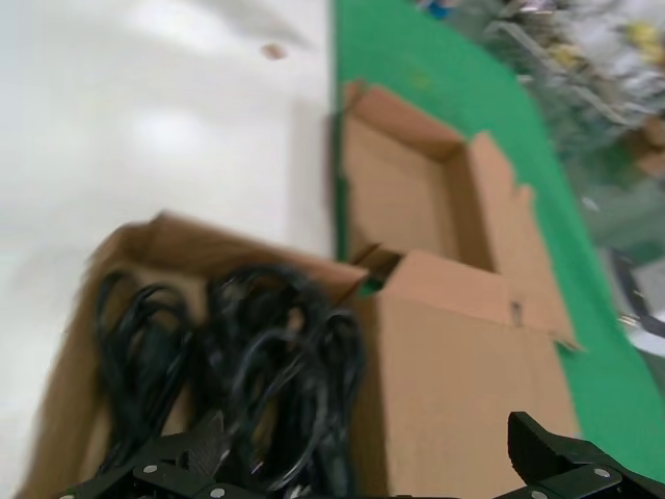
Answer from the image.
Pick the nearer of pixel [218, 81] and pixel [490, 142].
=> pixel [218, 81]
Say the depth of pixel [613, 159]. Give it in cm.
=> about 401.7 centimeters
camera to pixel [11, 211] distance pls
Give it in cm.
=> about 28.1 centimeters
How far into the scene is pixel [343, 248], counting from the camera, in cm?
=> about 41.3 centimeters
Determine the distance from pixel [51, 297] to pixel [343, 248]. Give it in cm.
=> about 24.7 centimeters
